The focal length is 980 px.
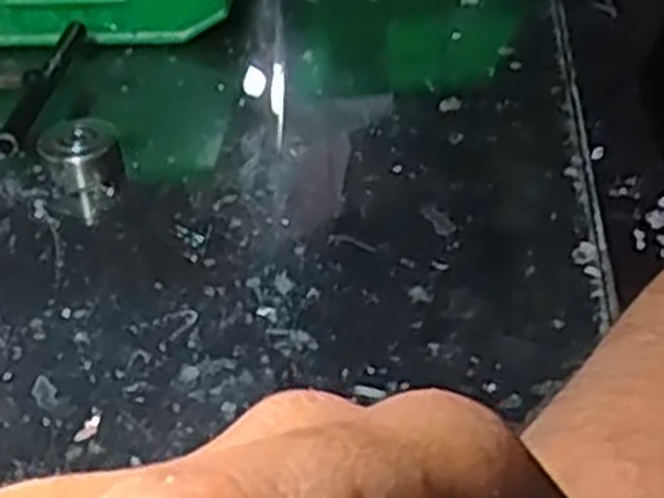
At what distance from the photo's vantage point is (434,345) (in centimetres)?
34.4

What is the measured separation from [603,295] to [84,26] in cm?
32.8

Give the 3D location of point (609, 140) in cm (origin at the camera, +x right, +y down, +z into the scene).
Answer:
(12.5, -4.9, 44.7)

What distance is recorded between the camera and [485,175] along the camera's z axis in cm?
42.5

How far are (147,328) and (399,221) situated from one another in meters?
0.112

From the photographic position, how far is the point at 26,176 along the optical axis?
1.462 ft

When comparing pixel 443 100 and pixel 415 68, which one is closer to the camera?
pixel 443 100

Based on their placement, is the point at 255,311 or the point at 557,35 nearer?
the point at 255,311

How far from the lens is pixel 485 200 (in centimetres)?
41.0

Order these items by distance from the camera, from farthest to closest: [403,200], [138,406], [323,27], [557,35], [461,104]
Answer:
1. [323,27]
2. [557,35]
3. [461,104]
4. [403,200]
5. [138,406]

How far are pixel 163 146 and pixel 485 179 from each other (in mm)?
151

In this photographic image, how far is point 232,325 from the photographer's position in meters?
0.359

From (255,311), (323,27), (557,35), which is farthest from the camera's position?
(323,27)

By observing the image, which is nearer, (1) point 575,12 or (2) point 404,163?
(2) point 404,163

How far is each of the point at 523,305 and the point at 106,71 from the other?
11.62 inches

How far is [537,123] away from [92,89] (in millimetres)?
236

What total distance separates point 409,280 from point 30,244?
0.522 ft

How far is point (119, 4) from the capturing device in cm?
54.0

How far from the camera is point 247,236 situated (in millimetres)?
401

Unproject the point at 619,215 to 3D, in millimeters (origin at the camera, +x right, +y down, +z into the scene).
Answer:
(117, -14, 403)

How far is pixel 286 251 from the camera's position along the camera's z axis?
391 mm

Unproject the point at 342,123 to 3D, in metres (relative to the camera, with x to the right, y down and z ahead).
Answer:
(0.007, -0.087, 0.675)

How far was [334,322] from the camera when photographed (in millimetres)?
356
